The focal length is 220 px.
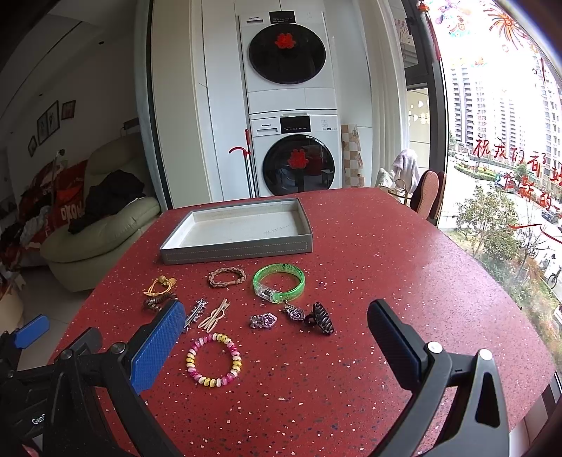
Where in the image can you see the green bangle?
(279,284)

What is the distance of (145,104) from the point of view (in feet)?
2.976

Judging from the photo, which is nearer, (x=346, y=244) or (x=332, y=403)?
(x=332, y=403)

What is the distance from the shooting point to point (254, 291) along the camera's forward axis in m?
0.299

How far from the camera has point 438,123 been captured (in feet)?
2.626

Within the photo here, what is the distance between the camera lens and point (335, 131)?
1.283m

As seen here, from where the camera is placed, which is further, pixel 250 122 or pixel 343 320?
pixel 250 122

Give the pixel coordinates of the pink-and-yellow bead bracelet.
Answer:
(214, 359)

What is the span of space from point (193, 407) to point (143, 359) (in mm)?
151

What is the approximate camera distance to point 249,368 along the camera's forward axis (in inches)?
7.74

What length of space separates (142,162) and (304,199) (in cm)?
138.1

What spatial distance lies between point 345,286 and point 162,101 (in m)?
1.276

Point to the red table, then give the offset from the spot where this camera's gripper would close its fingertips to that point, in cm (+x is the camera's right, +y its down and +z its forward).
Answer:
[386, 281], offset (16.4, 2.5, 15.8)

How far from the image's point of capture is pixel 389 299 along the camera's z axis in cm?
25.6

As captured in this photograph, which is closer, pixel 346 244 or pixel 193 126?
pixel 346 244

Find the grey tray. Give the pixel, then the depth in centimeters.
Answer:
(239,242), 36.7 centimeters

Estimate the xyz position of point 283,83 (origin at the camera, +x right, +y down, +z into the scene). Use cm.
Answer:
(5.2, -100.1, 112.1)

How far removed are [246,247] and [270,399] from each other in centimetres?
25.3

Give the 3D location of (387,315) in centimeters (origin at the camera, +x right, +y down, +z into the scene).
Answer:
(5.2, 3.4, 8.5)

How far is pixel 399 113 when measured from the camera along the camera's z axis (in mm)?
918

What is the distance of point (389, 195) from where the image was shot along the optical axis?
24.01 inches
